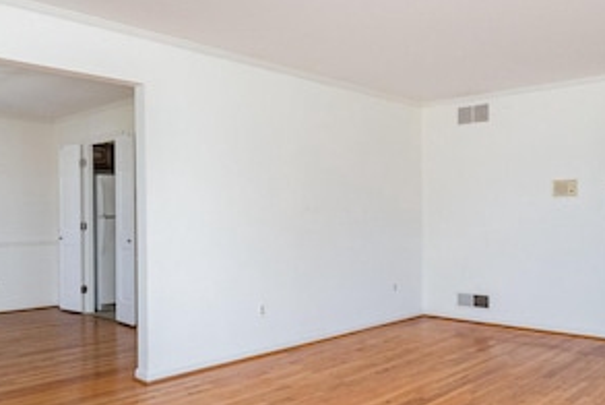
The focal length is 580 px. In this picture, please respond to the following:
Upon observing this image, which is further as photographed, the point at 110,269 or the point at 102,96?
the point at 110,269

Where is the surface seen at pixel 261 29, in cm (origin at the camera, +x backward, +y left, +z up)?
(-431, 33, 127)

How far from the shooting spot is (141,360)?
4316mm

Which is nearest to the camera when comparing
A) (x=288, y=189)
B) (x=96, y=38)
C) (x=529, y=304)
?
(x=96, y=38)

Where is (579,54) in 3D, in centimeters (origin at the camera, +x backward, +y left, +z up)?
(-524, -235, 126)

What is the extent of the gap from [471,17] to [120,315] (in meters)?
4.87

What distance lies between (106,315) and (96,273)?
56 centimetres

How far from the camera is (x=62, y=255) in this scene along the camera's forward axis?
752 cm

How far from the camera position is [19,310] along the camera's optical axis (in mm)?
7370

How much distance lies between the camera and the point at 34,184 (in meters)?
7.65

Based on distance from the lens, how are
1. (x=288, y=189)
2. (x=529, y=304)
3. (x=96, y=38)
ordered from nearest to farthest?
(x=96, y=38) < (x=288, y=189) < (x=529, y=304)

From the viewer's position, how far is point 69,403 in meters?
3.75

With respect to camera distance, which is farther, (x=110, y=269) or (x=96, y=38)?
(x=110, y=269)

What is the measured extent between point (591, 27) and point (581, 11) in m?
0.46

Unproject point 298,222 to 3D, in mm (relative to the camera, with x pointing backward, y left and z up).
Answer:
(-5583, 65, -198)

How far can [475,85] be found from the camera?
20.9ft

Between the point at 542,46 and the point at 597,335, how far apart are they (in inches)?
119

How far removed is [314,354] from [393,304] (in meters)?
1.80

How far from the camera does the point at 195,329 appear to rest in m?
4.60

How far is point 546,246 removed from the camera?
639 centimetres

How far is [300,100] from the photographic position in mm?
5644

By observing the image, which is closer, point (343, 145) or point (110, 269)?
point (343, 145)

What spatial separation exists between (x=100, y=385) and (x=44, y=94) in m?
3.38
